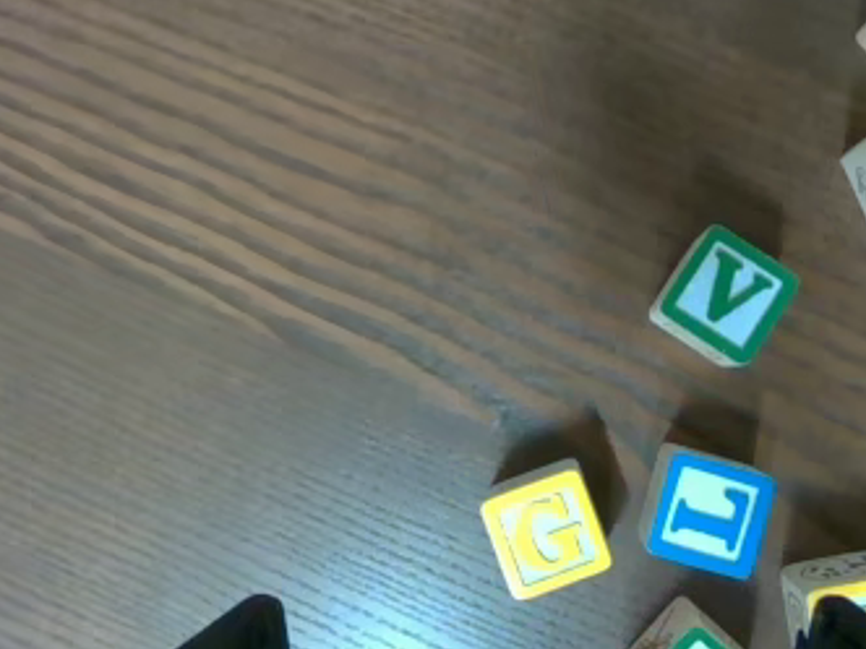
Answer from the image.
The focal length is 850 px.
How wide is the yellow block @ <541, 514> where the fingers would close on it?
A: 2.9 centimetres B: 0.3 centimetres C: 0.7 centimetres D: 1.4 centimetres
=> A
How wide is the blue block @ <716, 493> where the fingers would close on it?
A: 1.6 centimetres B: 3.2 centimetres
=> B
